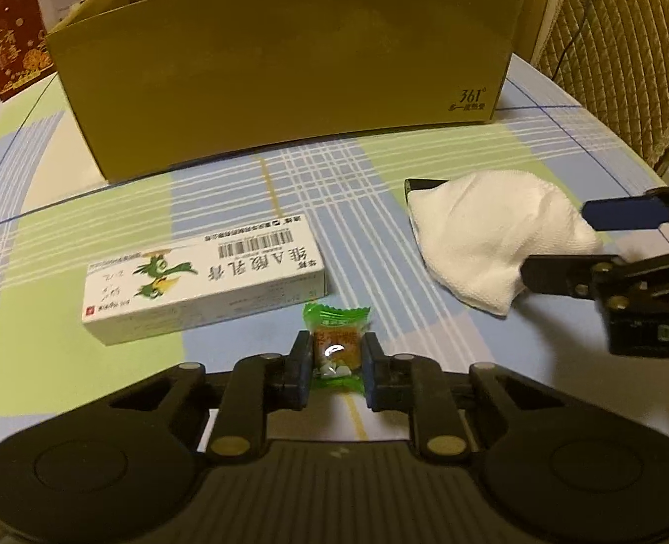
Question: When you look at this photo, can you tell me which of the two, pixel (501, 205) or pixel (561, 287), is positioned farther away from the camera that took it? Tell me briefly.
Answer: Pixel (501, 205) is farther.

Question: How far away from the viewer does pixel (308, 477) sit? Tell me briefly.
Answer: Close to 5.5 centimetres.

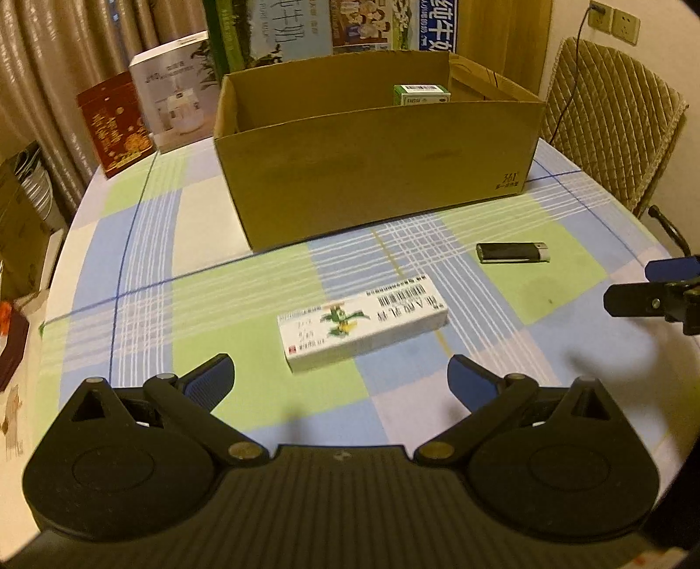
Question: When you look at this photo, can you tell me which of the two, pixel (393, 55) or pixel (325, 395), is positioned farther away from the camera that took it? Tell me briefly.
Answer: Pixel (393, 55) is farther.

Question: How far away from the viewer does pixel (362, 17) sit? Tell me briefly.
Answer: Close to 45.6 centimetres.

